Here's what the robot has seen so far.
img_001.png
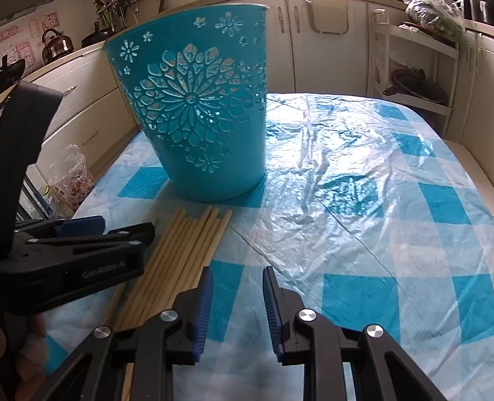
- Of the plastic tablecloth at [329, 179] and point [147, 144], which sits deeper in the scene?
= point [147, 144]
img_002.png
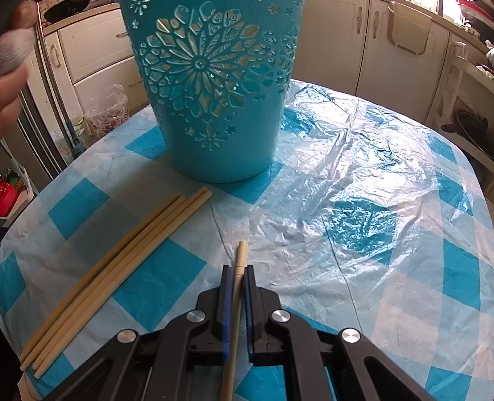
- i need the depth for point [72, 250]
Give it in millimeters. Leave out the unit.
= 131
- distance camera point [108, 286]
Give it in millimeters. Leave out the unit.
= 114
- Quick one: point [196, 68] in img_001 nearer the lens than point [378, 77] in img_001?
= yes
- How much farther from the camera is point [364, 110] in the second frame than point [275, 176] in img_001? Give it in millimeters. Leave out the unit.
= 71
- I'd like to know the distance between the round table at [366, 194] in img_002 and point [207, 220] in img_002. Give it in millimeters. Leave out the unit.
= 131
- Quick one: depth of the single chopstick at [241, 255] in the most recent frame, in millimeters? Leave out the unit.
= 132
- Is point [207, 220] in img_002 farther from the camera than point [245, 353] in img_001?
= yes
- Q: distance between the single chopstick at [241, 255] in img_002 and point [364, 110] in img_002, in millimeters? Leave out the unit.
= 294
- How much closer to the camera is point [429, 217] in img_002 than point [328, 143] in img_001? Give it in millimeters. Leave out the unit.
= 96
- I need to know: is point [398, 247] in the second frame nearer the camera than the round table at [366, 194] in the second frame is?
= yes
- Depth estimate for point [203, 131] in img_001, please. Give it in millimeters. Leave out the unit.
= 149
